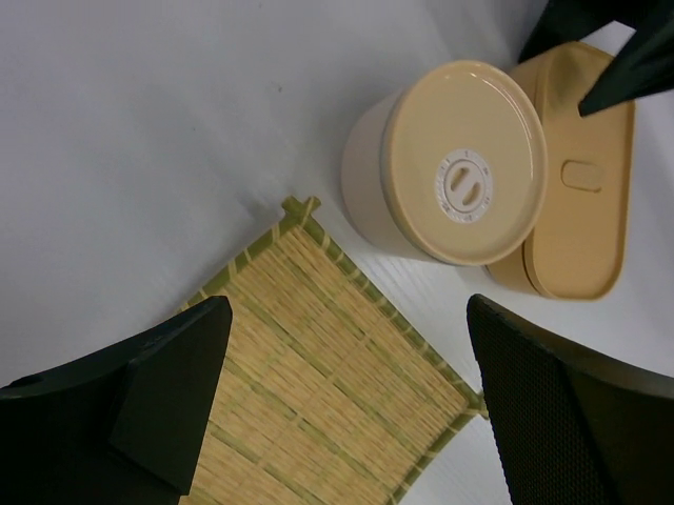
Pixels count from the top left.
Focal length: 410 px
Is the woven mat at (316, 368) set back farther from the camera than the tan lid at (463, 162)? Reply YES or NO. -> YES
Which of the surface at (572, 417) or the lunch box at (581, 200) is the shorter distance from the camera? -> The surface at (572, 417)
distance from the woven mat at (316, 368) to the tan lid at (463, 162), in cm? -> ~15.8 cm
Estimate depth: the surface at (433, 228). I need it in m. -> ~0.224 m
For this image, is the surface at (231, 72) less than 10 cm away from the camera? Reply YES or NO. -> NO
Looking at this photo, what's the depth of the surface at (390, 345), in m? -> ~0.289 m
